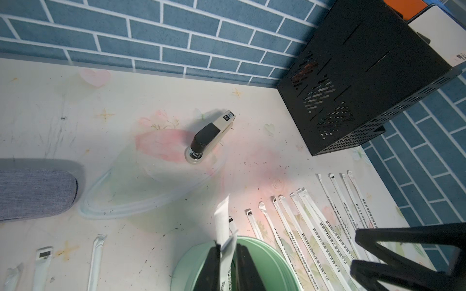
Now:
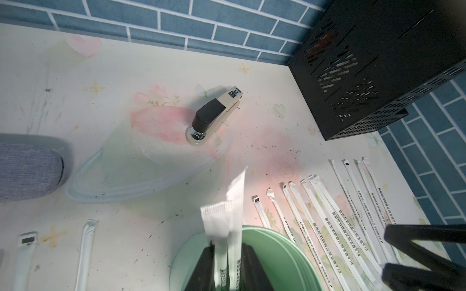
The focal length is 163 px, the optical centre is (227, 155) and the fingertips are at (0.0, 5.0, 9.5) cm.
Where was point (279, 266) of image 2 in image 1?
[266, 270]
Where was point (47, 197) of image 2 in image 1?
[62, 215]
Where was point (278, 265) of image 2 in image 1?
[264, 270]
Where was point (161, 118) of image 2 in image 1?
[163, 140]
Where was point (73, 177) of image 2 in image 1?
[85, 196]
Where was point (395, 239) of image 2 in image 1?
[364, 242]
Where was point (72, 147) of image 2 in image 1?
[84, 169]
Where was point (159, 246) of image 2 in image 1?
[161, 258]
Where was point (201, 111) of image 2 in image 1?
[198, 135]
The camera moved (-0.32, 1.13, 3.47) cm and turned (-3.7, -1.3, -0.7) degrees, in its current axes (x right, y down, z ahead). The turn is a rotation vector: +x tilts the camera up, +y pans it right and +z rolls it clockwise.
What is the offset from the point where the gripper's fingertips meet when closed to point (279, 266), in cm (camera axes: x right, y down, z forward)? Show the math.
Match in image 1: (266, 270)
Lens distortion: small
With the camera's turn undone = (266, 270) rotated by (3.7, 1.3, 0.7) degrees = (267, 256)
Parallax in x = 267 - 279 = -12 px
Pixels from centre = 267 - 227 = 40 px
Depth = (focal length × move right - pixels from centre × move ahead) / parallax = (163 × (-0.32) - 40 × 3.47) / (-12) = (-52.16 - 138.8) / (-12) = -190.96 / (-12) = 15.9 cm
Right of the camera ≈ 5.1 cm
Down from the camera ≈ 10.1 cm
From the fingertips = (right, down, depth) - fingertips = (5.1, 10.1, 15.9) - (0.0, 5.0, 9.5) = (5.1, 5.1, 6.4) cm
Between the fingers? no
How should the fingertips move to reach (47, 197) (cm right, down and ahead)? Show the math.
Match in image 1: (62, 215)
Lens distortion: small
With the camera's turn undone = (62, 215) rotated by (3.7, 1.3, 0.7) degrees = (72, 200)
Parallax in x = 72 - 47 = 25 px
Pixels from centre = 72 - 227 = -155 px
Depth = (focal length × move right - pixels from centre × move ahead) / parallax = (163 × (-0.32) - (-155) × 3.47) / 25 = (-52.16 - (-537.85)) / 25 = 485.69 / 25 = 19.4 cm
Right of the camera ≈ -21.5 cm
Down from the camera ≈ 4.6 cm
From the fingertips = (right, down, depth) - fingertips = (-21.5, 4.6, 19.4) - (0.0, 5.0, 9.5) = (-21.5, -0.4, 9.9) cm
Between the fingers? no
